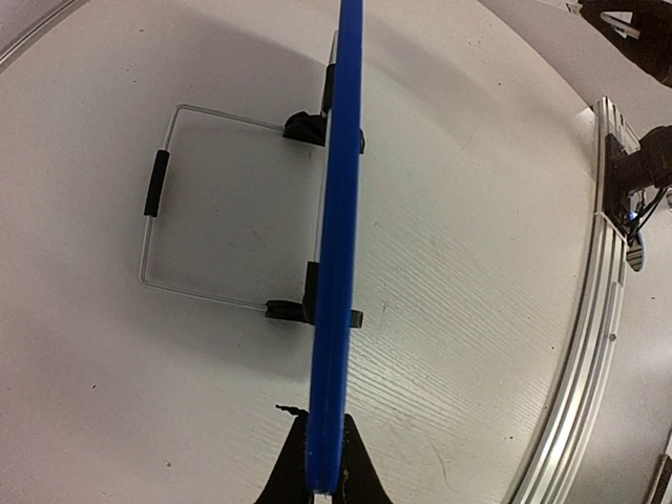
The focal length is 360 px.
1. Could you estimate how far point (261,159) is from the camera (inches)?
11.6 in.
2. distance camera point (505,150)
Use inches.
15.5 in.
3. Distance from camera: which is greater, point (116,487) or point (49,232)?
Point (49,232).
